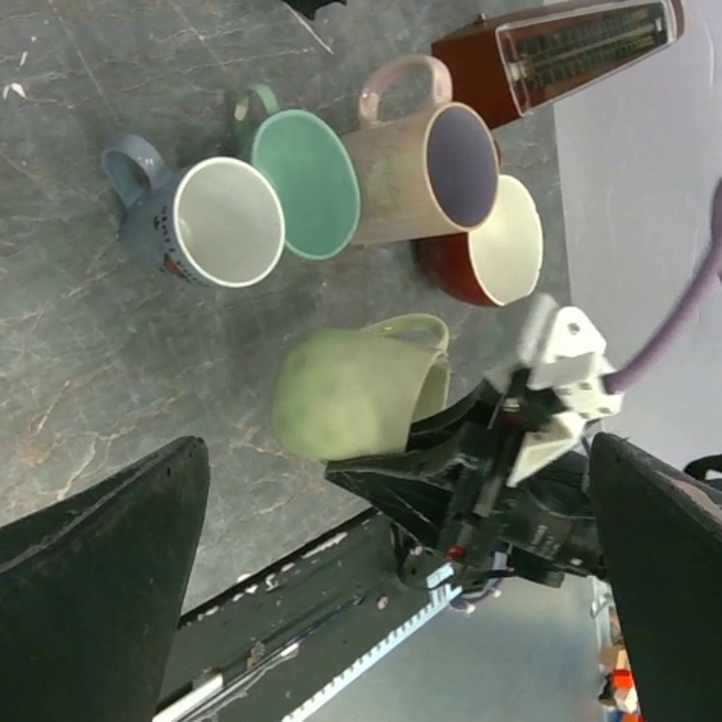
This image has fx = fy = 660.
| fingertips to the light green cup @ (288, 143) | 349 mm. |
